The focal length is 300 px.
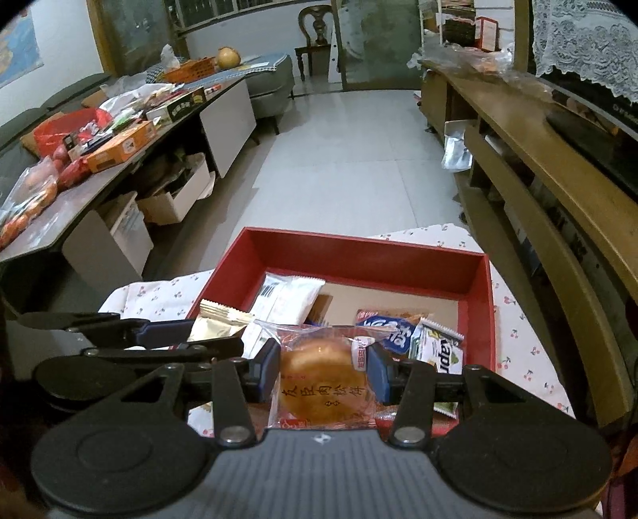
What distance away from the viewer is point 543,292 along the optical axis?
47.6 centimetres

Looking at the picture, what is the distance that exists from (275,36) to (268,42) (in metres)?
0.11

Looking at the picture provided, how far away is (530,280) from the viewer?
50.6 centimetres

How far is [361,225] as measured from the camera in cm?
89.1

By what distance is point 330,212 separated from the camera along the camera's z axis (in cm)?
95.4

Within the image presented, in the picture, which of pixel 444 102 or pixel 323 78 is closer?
pixel 444 102

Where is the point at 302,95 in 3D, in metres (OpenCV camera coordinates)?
(-0.164, -1.531, 2.175)

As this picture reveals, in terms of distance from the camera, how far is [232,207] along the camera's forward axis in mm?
1050

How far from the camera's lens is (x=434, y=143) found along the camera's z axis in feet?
4.11

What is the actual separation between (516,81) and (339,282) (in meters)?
0.85

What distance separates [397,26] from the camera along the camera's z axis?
1.73 m

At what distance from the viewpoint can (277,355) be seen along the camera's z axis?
0.12 meters

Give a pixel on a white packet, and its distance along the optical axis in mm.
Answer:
[289,298], 314 mm

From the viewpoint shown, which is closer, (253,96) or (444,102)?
(444,102)

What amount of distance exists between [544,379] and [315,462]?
0.32 meters

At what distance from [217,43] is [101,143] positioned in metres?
3.31

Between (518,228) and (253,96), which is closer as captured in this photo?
(518,228)

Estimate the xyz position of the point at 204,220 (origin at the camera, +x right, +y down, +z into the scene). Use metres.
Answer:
(-0.429, -0.205, 1.015)
